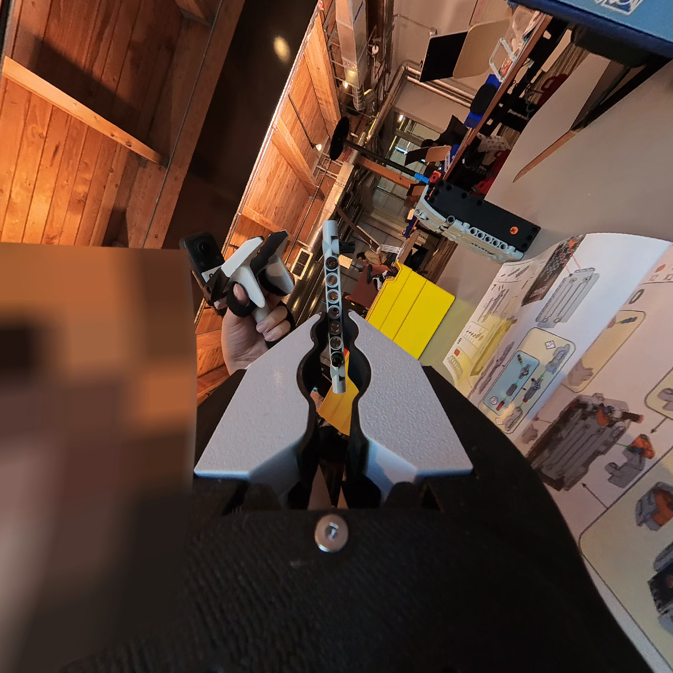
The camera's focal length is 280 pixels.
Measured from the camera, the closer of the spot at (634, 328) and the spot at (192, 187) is the spot at (634, 328).
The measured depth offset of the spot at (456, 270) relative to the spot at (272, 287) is 16.2 centimeters.
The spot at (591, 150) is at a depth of 24.4 centimeters.
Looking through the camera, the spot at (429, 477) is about 6.3 centimeters away.
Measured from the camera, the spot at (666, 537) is 7.8 centimeters away.
